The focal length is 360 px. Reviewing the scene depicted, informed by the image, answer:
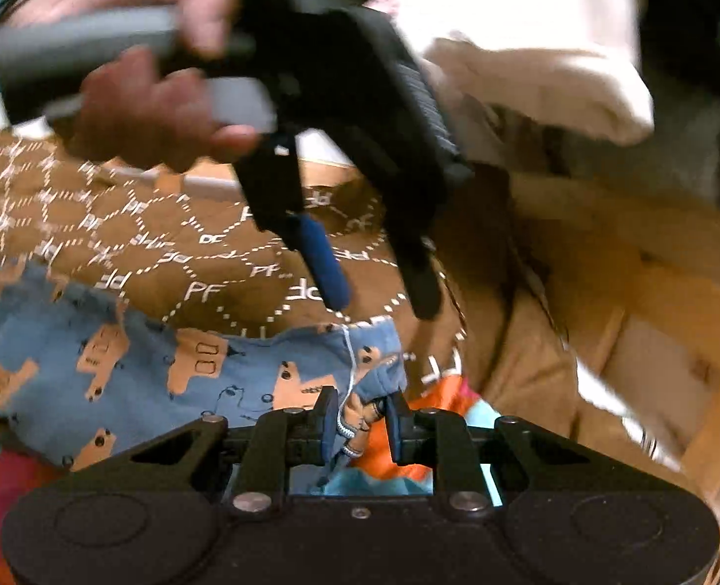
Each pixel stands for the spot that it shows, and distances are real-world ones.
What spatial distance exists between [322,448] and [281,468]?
0.080 ft

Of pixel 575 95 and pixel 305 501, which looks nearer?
pixel 305 501

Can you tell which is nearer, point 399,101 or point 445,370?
point 399,101

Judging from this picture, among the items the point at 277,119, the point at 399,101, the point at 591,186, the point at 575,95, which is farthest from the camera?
the point at 591,186

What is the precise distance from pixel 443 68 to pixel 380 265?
0.17 metres

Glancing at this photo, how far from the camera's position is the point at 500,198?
0.38 metres

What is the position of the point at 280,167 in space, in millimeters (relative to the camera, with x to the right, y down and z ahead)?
(-36, -57, 158)

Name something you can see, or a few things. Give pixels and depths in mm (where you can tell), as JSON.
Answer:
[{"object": "white drawstring", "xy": [352, 376]}, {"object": "blue pants", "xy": [160, 376], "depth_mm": 229}]

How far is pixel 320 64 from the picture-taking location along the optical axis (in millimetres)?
103

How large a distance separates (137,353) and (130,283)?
3.07 inches

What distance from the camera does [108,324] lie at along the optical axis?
25.3 cm

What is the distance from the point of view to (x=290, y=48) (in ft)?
0.34

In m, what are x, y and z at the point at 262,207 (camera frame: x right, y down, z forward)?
(-0.047, -0.041, 0.170)

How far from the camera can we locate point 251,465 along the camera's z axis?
0.210 ft

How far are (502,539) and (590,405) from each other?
8.20 inches

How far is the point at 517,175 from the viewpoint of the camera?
433 mm

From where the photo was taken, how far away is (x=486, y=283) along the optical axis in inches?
12.73

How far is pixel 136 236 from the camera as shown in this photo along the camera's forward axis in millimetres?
420
